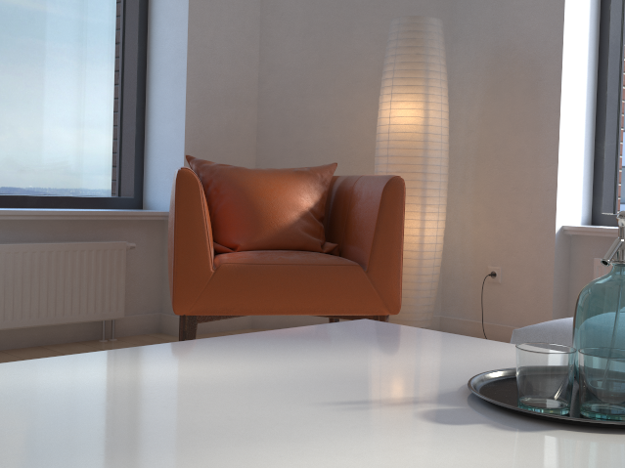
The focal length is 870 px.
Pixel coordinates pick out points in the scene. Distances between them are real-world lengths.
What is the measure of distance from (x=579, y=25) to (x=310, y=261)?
1.87 metres

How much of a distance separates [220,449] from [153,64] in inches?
144

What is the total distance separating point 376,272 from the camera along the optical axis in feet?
10.8

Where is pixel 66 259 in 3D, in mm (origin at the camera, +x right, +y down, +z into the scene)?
(-1076, 111, 3830)

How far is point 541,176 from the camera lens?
161 inches

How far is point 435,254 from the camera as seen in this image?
404cm

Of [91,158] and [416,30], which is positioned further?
[91,158]

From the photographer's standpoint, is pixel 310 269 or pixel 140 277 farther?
pixel 140 277

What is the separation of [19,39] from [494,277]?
8.33 ft

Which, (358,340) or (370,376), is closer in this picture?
(370,376)

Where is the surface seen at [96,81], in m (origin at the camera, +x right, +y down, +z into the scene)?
(-1.08, -0.76, 4.35)

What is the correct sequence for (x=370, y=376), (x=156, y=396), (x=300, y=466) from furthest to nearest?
(x=370, y=376) > (x=156, y=396) > (x=300, y=466)

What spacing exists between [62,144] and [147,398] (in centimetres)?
332

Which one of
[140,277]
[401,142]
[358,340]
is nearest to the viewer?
[358,340]

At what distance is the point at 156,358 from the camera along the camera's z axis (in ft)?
4.63

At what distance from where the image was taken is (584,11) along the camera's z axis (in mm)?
4107

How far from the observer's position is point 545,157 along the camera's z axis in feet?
13.3

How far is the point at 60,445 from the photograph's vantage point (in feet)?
3.05

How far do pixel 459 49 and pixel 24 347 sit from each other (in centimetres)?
254

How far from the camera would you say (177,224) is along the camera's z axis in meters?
3.14

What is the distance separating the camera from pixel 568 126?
407cm

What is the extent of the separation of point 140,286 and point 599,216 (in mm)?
2271

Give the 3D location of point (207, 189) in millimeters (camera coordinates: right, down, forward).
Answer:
(-435, -188, 3627)
